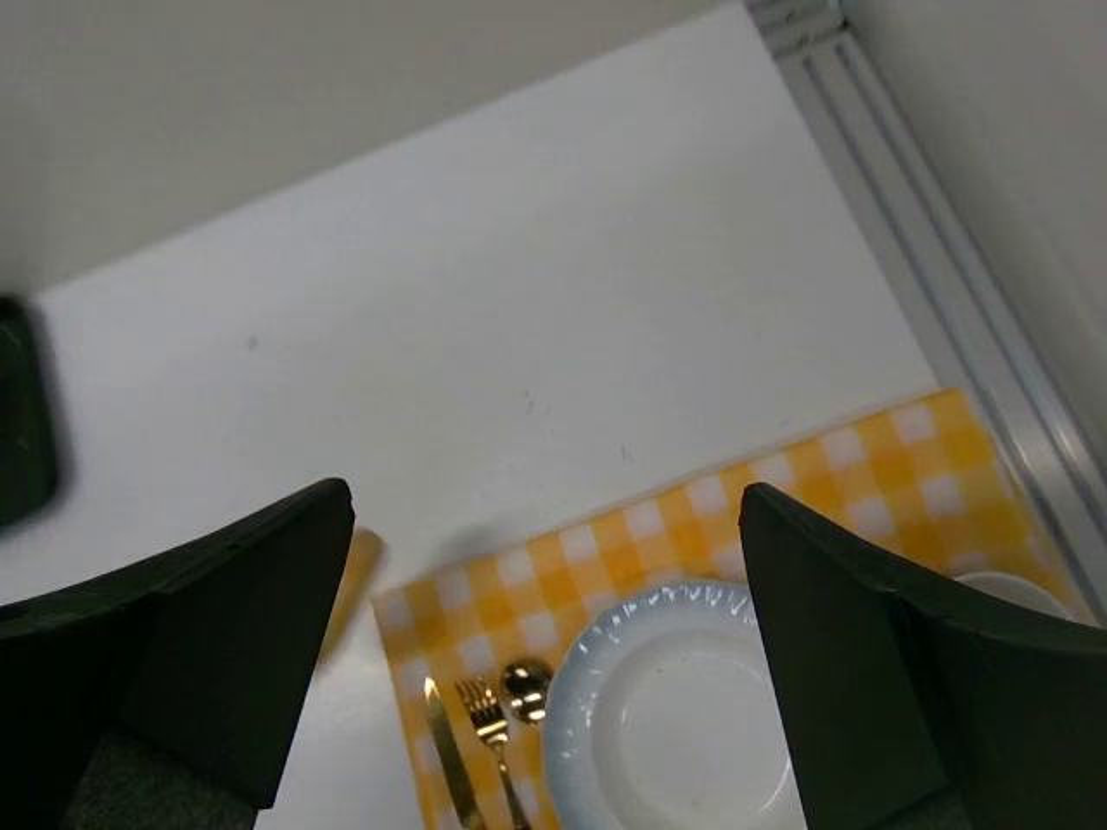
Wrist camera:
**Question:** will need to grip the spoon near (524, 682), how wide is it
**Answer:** Maybe 3.3 centimetres.

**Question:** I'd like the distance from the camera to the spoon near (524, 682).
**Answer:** Depth: 47.7 centimetres.

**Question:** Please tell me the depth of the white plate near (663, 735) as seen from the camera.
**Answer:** Roughly 45.8 centimetres from the viewpoint.

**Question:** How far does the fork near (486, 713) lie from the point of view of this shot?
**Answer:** Around 48.8 centimetres.

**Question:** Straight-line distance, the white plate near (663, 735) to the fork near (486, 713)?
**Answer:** About 12.7 centimetres apart.

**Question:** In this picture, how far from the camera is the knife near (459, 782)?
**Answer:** The knife near (459, 782) sits about 48.2 centimetres away.

